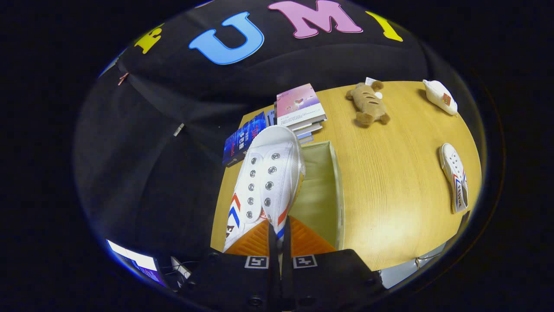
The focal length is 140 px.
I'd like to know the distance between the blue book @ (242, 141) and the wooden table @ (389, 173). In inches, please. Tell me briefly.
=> The distance separating the blue book @ (242, 141) and the wooden table @ (389, 173) is roughly 21.9 in.
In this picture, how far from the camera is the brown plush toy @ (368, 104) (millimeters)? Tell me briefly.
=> Measured from the camera, the brown plush toy @ (368, 104) is 368 mm away.
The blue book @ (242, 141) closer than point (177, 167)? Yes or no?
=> yes
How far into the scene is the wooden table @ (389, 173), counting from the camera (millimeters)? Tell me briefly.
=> From the lens, the wooden table @ (389, 173) is about 298 mm away.
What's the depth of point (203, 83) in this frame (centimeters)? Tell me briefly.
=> From where the picture was taken, point (203, 83) is about 61.4 cm away.
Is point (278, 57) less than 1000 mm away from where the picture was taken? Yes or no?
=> yes
